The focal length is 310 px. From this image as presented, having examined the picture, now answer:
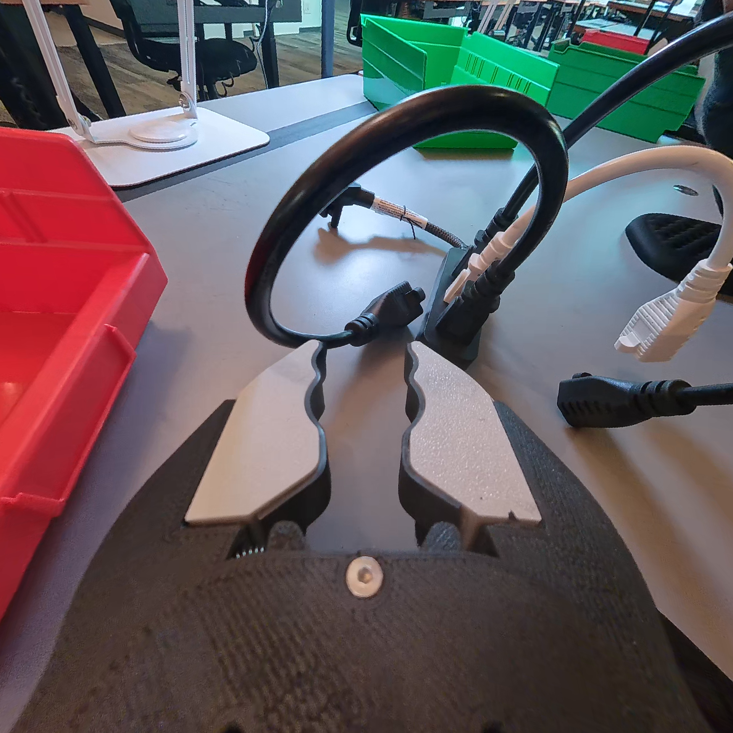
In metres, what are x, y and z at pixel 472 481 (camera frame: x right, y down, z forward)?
(0.024, 0.026, 0.070)

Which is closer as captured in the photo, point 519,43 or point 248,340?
point 248,340

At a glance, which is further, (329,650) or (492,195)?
(492,195)

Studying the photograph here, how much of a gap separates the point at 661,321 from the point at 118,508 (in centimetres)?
31.3

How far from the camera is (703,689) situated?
0.373 ft

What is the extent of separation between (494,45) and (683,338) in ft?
2.060

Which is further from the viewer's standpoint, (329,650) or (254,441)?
(254,441)

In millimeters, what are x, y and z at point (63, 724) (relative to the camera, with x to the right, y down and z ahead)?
(-36, 43, 37)

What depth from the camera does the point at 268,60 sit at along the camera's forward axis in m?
1.908

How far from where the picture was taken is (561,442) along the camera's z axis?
19.2 cm

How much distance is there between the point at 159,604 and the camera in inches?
1.94

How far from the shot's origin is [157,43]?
1650mm

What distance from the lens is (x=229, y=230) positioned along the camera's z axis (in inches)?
11.33

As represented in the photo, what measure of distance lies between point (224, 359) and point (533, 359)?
22.2 cm

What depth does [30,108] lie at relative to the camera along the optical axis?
1.315m

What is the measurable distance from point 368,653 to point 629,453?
0.734 ft

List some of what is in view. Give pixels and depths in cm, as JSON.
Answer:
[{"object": "power strip", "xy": [433, 324], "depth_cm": 20.8}, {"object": "red bin", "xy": [59, 317], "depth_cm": 20.2}, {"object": "tabletop", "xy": [206, 222], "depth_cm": 29.1}]

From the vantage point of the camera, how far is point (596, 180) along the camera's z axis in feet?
0.466
